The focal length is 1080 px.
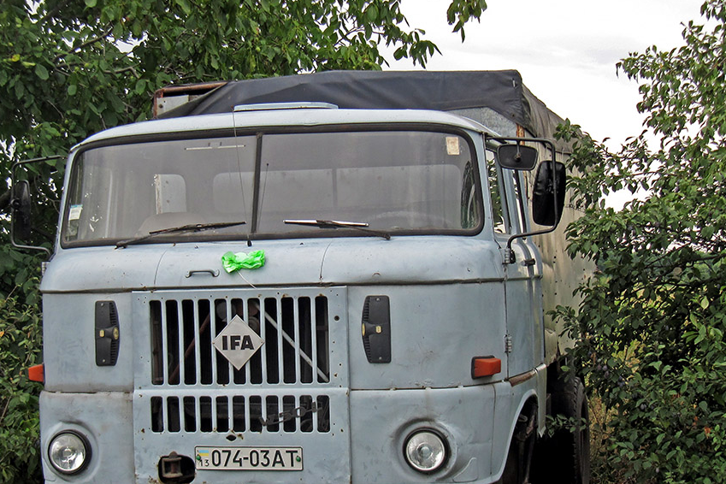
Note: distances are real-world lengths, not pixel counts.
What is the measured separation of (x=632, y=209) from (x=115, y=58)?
15.0 feet

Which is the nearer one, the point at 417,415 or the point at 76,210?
the point at 417,415

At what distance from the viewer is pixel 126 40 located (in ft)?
30.5

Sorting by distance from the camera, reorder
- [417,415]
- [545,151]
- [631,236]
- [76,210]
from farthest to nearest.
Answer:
[545,151]
[631,236]
[76,210]
[417,415]

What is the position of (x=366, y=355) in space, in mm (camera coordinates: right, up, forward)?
(14, -480, 4579)

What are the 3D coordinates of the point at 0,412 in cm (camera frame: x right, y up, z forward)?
(-228, -107, 675)

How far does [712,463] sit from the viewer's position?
216 inches

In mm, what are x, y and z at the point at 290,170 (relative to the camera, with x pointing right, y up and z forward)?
(-340, 334, 5064)

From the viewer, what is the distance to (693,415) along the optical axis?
5824mm

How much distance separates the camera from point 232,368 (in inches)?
182

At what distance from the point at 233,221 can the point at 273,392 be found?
2.86 feet

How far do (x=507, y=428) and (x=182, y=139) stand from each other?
2064 millimetres

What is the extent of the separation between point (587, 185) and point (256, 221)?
2.85 metres

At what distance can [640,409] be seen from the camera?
5.99 m

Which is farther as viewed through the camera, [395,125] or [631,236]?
[631,236]

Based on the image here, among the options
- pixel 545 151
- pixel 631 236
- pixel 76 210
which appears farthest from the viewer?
pixel 545 151

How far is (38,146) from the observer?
26.6 ft

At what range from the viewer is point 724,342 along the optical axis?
5.57m

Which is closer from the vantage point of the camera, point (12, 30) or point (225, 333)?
point (225, 333)

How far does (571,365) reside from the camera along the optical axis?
6.59m

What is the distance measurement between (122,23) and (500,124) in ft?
12.6

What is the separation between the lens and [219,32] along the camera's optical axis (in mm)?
9272

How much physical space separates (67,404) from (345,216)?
150 centimetres
